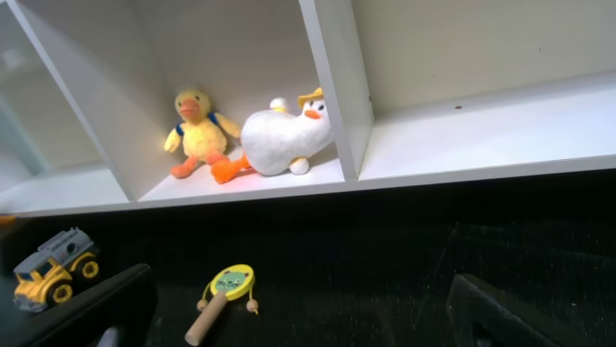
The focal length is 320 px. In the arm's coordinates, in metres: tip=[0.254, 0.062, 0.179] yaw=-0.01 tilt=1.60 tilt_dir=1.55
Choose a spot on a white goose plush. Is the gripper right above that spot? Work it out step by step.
White goose plush: at (283, 138)
Spot straight below the gripper: below the picture
Offset right in the picture ~ -0.042 m
Offset up in the picture ~ 0.257 m
Picture right, in the arm's axes = (cos(yaw), sin(yaw)) = (cos(-0.01), sin(-0.01)) = (1.000, -0.010)
Picture up, in the arm's axes = (-sin(yaw), cos(yaw)) = (0.010, 1.000)
Move = offset right * picture right + offset up * picture up = -0.042 * (1.000, -0.010) + 0.257 * (0.010, 1.000) = (-0.039, 0.257) m
New position = tip + move = (0.254, 0.062) + (-0.039, 0.257) = (0.215, 0.319) m
Length of the move = sqrt((-0.039)**2 + 0.257**2) = 0.260 m
Lined up (within 0.02 m)? 0.260 >= 0.02, so no
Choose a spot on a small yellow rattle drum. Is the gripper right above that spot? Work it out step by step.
Small yellow rattle drum: at (232, 283)
Spot straight below the gripper: below the picture
Offset right in the picture ~ -0.132 m
Offset up in the picture ~ 0.178 m
Picture right, in the arm's axes = (cos(yaw), sin(yaw)) = (cos(-0.01), sin(-0.01)) = (1.000, -0.010)
Picture up, in the arm's axes = (-sin(yaw), cos(yaw)) = (0.010, 1.000)
Move = offset right * picture right + offset up * picture up = -0.132 * (1.000, -0.010) + 0.178 * (0.010, 1.000) = (-0.130, 0.179) m
New position = tip + move = (0.254, 0.062) + (-0.130, 0.179) = (0.124, 0.241) m
Length of the move = sqrt((-0.130)**2 + 0.179**2) = 0.221 m
Lined up (within 0.02 m)? 0.221 >= 0.02, so no
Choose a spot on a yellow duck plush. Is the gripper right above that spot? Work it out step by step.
Yellow duck plush: at (204, 141)
Spot straight below the gripper: below the picture
Offset right in the picture ~ -0.177 m
Offset up in the picture ~ 0.365 m
Picture right, in the arm's axes = (cos(yaw), sin(yaw)) = (cos(-0.01), sin(-0.01)) = (1.000, -0.010)
Picture up, in the arm's axes = (-sin(yaw), cos(yaw)) = (0.010, 1.000)
Move = offset right * picture right + offset up * picture up = -0.177 * (1.000, -0.010) + 0.365 * (0.010, 1.000) = (-0.173, 0.367) m
New position = tip + move = (0.254, 0.062) + (-0.173, 0.367) = (0.081, 0.429) m
Length of the move = sqrt((-0.173)**2 + 0.367**2) = 0.406 m
Lined up (within 0.02 m)? 0.406 >= 0.02, so no
